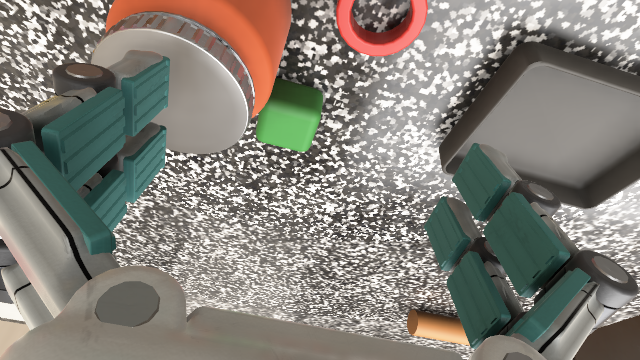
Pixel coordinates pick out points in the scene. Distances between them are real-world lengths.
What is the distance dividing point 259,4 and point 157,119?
0.081 m

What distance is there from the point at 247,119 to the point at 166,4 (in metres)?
0.062

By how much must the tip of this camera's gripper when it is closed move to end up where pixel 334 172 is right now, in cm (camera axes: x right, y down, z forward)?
(1.7, 0.3, 22.8)

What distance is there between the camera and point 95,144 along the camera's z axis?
0.297 feet

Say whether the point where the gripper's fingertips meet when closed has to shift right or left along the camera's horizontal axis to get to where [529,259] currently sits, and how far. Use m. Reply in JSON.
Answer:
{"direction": "right", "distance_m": 0.062}

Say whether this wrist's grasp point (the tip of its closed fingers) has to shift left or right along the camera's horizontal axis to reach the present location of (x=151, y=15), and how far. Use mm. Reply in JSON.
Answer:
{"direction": "left", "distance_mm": 71}

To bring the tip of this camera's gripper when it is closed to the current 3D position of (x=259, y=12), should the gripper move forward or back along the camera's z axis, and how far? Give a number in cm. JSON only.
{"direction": "forward", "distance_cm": 3.6}

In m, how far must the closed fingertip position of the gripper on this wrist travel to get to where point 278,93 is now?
0.139

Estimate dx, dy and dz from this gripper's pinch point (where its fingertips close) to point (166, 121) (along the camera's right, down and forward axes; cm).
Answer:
(-7.9, -2.0, 3.9)

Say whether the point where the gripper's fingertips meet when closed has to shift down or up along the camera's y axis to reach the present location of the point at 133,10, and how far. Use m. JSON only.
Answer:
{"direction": "up", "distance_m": 0.067}

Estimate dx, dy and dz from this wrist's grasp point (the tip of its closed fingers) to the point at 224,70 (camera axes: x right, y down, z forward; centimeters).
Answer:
(-4.1, -3.8, 1.1)

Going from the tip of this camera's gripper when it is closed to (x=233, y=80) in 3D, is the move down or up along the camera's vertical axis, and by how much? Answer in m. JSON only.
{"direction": "up", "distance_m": 0.035}

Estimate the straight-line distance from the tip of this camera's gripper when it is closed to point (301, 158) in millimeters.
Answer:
217

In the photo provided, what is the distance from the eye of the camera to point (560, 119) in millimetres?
294

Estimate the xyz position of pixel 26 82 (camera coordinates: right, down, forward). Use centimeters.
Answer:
(-26.4, -8.8, 31.9)

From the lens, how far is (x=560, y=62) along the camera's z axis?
233mm

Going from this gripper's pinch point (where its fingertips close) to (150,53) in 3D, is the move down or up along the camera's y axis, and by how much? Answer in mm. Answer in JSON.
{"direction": "up", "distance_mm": 32}

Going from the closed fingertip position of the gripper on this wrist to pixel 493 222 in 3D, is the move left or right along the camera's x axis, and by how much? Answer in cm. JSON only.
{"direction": "right", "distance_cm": 6.2}

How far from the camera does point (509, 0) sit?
0.229m

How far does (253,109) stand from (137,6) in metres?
0.073
